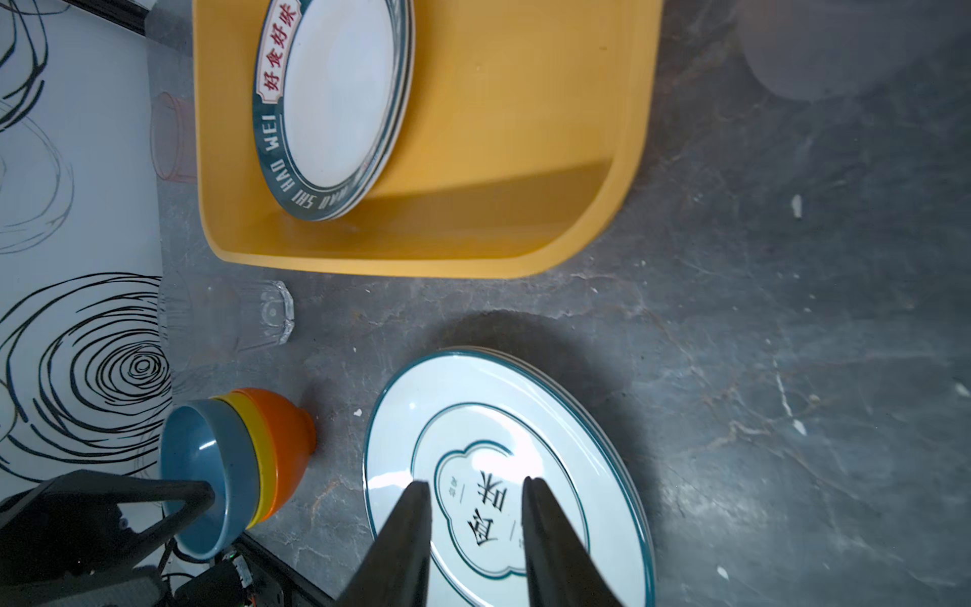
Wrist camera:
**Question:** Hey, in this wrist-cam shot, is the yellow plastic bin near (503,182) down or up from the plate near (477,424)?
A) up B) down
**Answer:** A

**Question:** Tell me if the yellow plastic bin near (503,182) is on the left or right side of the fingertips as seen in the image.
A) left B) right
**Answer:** B

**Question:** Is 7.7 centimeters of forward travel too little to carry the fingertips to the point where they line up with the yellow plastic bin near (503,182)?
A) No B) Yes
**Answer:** B

